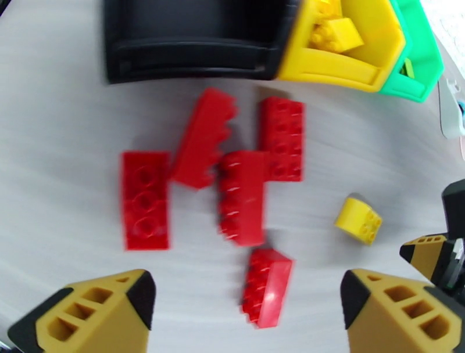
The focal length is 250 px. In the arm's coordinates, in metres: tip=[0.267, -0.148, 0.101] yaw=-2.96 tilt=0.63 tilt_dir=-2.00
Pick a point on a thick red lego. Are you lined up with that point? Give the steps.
Thick red lego: pixel (144, 168)
Spot straight below the gripper: (193, 238)
Error right in the picture ≈ -0.036 m
Error up in the picture ≈ 0.051 m
Picture right, in the arm's axes = (cos(yaw), sin(yaw)) = (cos(-2.96), sin(-2.96)) = (-0.984, -0.181)
Picture up, in the arm's axes = (-sin(yaw), cos(yaw)) = (0.181, -0.984)
Move = error right × picture right + error up × picture up = -0.036 × (-0.984, -0.181) + 0.051 × (0.181, -0.984) = (0.045, -0.044) m
Goal = tip + move = (0.267, -0.148) + (0.045, -0.044) = (0.312, -0.192) m
Distance to move = √(0.045² + (-0.044)²) = 0.063 m
Lined up (within 0.02 m)? 0.063 ≥ 0.02, so no
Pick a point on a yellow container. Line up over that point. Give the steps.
Yellow container: pixel (364, 68)
Spot straight below the gripper: (193, 238)
Error right in the picture ≈ 0.134 m
Error up in the picture ≈ 0.144 m
Picture right, in the arm's axes = (cos(yaw), sin(yaw)) = (cos(-2.96), sin(-2.96)) = (-0.984, -0.181)
Picture up, in the arm's axes = (-sin(yaw), cos(yaw)) = (0.181, -0.984)
Move = error right × picture right + error up × picture up = 0.134 × (-0.984, -0.181) + 0.144 × (0.181, -0.984) = (-0.106, -0.166) m
Goal = tip + move = (0.267, -0.148) + (-0.106, -0.166) = (0.161, -0.314) m
Distance to move = √((-0.106)² + (-0.166)²) = 0.197 m
Already lined up (within 0.02 m)? 0.197 ≥ 0.02, so no
